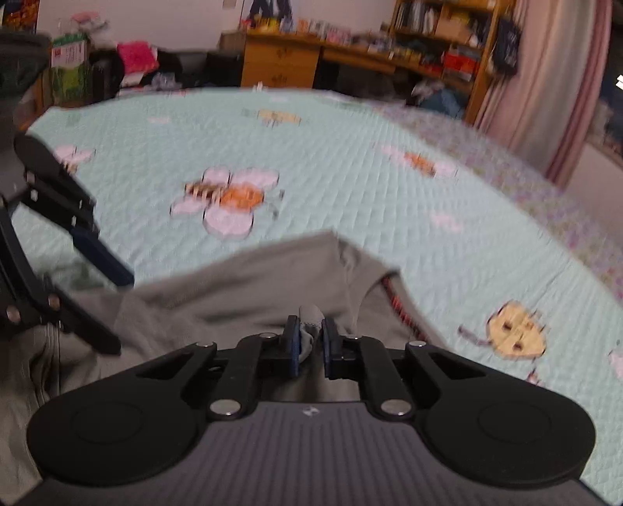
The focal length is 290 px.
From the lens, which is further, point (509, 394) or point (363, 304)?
point (363, 304)

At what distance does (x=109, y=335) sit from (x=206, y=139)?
0.379m

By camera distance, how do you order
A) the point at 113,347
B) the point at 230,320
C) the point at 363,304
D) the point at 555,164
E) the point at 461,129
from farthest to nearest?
the point at 555,164 > the point at 461,129 > the point at 363,304 > the point at 230,320 > the point at 113,347

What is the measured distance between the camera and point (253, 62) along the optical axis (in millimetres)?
1192

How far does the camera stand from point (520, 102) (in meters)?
1.416

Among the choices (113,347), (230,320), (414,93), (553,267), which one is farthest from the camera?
(414,93)

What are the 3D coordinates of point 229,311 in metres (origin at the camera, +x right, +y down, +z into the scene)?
(-0.053, 0.035, 0.175)

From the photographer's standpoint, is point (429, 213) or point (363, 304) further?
point (429, 213)

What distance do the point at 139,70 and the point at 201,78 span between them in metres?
0.356

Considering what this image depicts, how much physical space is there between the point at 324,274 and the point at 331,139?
14.77 inches

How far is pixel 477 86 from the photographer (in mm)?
1503

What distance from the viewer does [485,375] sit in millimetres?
62

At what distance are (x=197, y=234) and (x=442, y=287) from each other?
0.234 metres

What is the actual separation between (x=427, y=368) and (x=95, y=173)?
1.376ft

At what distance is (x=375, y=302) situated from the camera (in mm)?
223

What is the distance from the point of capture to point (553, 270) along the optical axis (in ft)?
1.120

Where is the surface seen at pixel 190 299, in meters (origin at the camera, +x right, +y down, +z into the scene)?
(-0.083, 0.030, 0.184)

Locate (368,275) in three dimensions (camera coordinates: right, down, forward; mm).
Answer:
(45, 16, 235)

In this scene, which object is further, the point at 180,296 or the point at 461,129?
the point at 461,129

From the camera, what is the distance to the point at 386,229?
31.7 cm

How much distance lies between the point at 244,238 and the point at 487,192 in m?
0.510

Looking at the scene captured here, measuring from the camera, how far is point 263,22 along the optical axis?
4.605ft

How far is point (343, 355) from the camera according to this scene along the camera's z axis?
9.3cm
